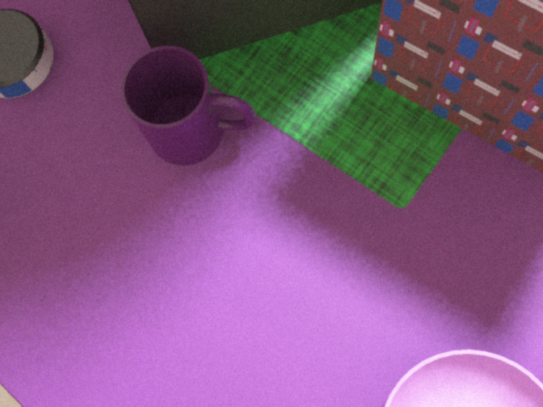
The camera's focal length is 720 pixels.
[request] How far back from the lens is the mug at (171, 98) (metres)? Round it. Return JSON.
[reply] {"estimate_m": 0.70}
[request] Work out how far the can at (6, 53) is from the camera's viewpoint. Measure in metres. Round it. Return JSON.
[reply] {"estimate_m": 0.69}
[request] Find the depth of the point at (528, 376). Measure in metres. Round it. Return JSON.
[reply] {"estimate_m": 0.58}
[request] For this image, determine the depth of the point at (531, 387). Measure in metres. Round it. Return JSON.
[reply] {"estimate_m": 0.59}
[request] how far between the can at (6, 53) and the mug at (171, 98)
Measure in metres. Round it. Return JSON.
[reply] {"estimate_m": 0.17}
